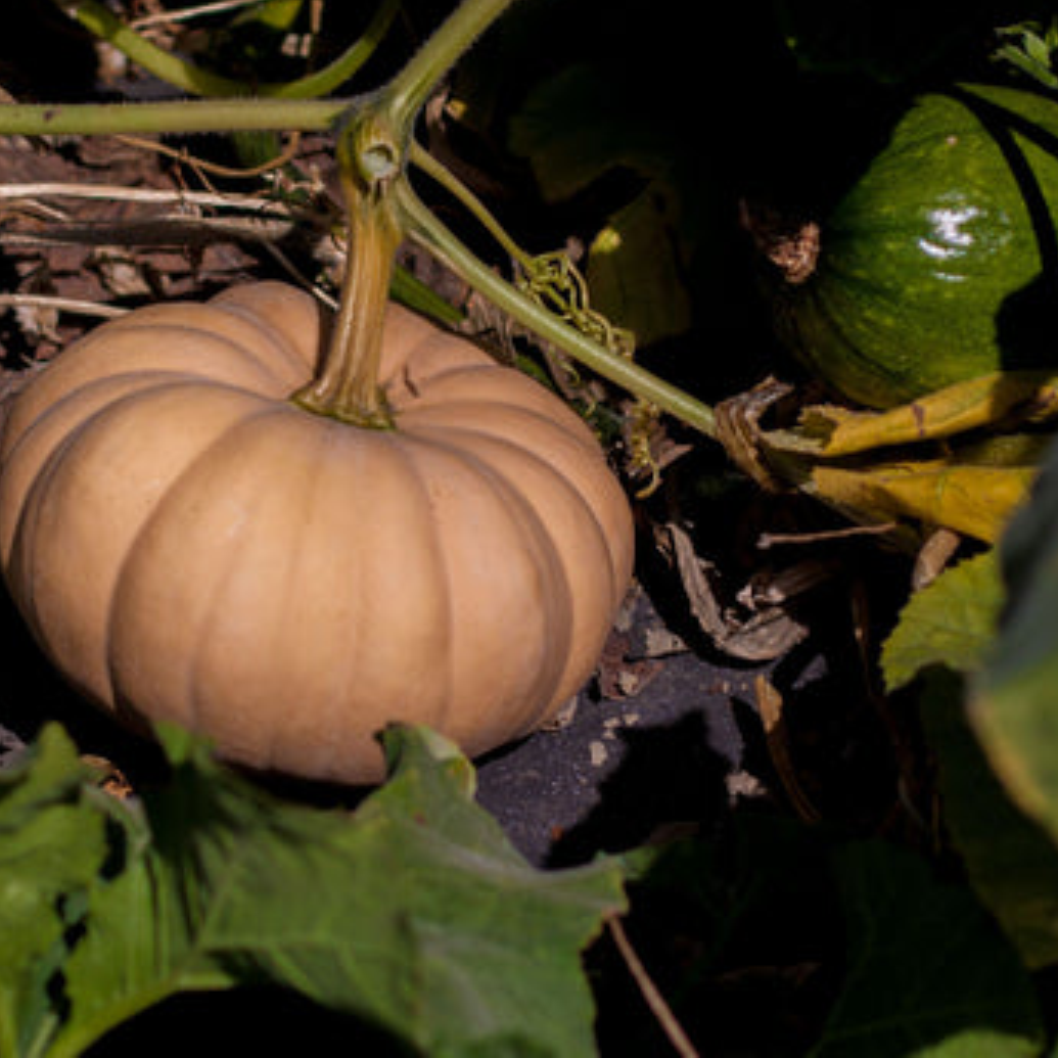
Report the longest visible dimension of the pumpkin stem at pixel <363, 277>. (Unit: millimeters)

Best guess, 126 millimeters.

